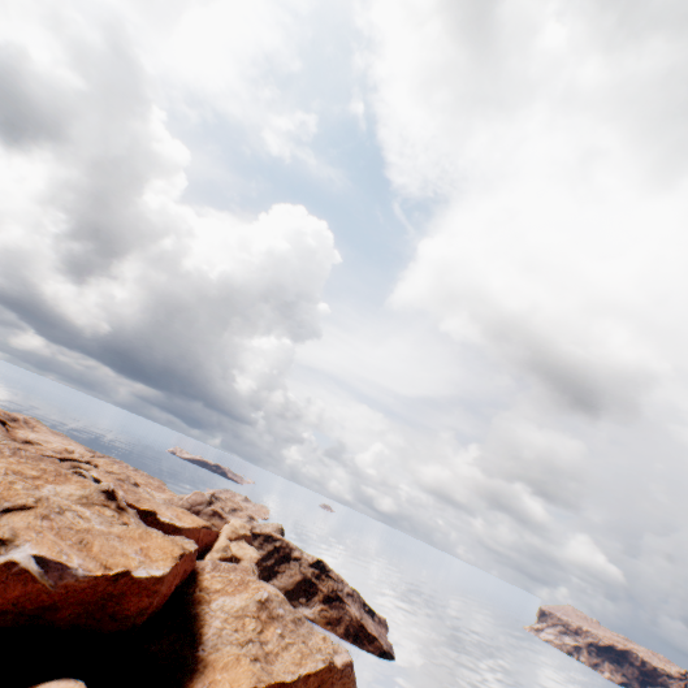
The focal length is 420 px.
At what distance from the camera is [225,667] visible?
43.2m

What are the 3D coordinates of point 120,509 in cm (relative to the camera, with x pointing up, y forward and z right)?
(-2344, 5835, -3187)

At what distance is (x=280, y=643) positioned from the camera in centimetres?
5116

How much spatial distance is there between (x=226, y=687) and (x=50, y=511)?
2475cm

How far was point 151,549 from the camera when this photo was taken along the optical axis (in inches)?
1801

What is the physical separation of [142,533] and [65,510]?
859 cm

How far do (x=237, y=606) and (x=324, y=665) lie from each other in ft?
48.9

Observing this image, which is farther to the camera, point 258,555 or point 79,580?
point 258,555

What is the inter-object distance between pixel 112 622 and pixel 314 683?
22.5 m

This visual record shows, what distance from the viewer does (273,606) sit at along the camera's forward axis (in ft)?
184

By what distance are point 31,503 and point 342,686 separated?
132 feet

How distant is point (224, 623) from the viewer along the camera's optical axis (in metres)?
52.5

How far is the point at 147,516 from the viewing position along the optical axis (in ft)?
226

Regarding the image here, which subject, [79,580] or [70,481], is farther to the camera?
[70,481]

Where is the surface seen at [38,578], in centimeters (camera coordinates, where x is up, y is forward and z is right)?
(-1779, 3116, -2329)

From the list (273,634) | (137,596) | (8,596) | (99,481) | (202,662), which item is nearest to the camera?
(8,596)

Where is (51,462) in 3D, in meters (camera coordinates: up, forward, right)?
(-17.71, 61.03, -43.83)

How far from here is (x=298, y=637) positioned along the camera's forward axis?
2107 inches

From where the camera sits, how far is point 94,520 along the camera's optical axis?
156 ft

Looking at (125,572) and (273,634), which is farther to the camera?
(273,634)

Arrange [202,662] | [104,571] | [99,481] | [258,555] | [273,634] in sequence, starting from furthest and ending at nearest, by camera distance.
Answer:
[258,555], [99,481], [273,634], [202,662], [104,571]

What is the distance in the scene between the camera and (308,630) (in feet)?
184

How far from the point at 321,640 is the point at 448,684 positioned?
43.7 m
